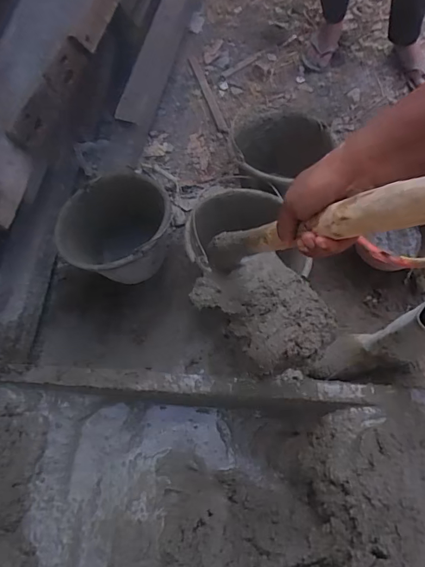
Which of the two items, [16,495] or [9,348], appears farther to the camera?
[9,348]

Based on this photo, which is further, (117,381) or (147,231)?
(147,231)

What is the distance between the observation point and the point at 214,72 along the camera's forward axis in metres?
1.526

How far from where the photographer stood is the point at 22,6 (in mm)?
1194

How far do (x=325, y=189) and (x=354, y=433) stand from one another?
658 mm

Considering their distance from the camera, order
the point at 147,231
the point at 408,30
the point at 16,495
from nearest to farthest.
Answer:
1. the point at 16,495
2. the point at 147,231
3. the point at 408,30

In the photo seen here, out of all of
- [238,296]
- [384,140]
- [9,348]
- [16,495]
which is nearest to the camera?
[384,140]

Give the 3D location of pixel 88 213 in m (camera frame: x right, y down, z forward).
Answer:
(-0.329, -0.186, 1.154)

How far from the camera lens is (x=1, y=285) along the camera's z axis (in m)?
1.185

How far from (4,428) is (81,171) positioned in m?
0.767

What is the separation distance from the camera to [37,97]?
108.2 centimetres

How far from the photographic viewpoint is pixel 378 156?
1.260ft

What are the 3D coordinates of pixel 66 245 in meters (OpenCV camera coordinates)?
(-0.381, -0.100, 1.140)

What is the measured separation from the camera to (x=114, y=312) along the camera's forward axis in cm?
120.4

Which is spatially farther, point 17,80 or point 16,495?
point 17,80

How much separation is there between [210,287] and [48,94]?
0.719m

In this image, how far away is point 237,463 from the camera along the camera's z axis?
3.239 feet

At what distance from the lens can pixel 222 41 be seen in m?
1.573

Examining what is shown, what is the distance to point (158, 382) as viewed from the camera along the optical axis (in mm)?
967

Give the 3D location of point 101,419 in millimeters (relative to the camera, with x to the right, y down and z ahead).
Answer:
(-259, 315, 1014)

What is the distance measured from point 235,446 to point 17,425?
1.613 ft

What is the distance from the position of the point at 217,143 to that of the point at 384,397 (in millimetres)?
910

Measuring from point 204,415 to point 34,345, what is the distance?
485 millimetres
